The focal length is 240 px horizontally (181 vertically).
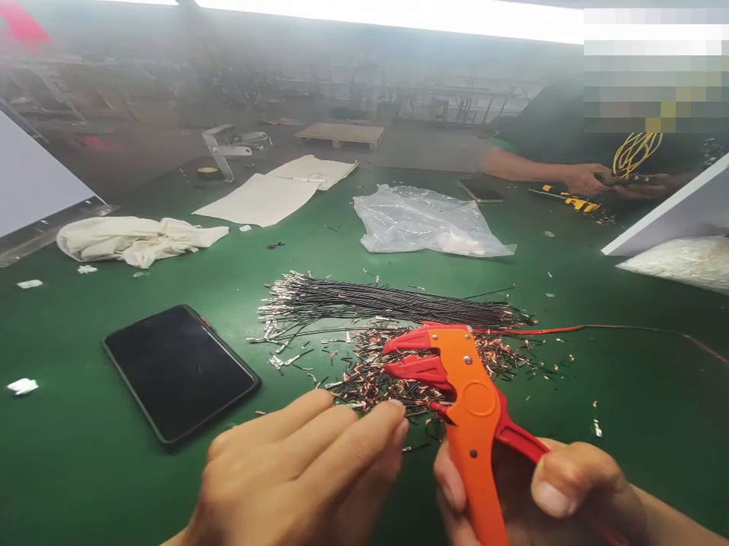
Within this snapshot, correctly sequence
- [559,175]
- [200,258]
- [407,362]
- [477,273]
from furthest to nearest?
[559,175]
[200,258]
[477,273]
[407,362]

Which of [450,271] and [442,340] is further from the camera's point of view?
[450,271]

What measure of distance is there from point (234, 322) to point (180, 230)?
0.800 feet

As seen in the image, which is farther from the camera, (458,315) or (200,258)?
(200,258)

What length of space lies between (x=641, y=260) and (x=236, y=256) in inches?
26.44

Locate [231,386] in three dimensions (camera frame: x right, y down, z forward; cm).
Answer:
(-12.1, 14.1, 24.0)

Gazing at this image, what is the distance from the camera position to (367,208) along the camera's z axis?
43.5cm

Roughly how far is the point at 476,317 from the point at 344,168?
0.66m

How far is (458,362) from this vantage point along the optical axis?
15.6 centimetres

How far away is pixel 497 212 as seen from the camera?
528 millimetres

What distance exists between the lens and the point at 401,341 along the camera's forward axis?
0.16m

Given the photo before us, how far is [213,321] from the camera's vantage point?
311 millimetres

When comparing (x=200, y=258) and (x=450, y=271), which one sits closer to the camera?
(x=450, y=271)

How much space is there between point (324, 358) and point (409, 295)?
0.14 metres

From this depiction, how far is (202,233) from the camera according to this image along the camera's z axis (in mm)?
433

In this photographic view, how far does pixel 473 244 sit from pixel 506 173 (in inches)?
18.75

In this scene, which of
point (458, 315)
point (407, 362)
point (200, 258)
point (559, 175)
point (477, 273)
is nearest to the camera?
point (407, 362)

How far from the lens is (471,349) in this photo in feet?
0.54

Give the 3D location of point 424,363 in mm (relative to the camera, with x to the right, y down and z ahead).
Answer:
(40, 79, 154)

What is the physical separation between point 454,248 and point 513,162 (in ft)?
1.66

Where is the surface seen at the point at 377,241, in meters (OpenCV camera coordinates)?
(0.024, -0.069, 0.399)

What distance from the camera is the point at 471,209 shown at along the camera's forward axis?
1.651ft

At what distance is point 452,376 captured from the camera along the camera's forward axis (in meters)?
0.15
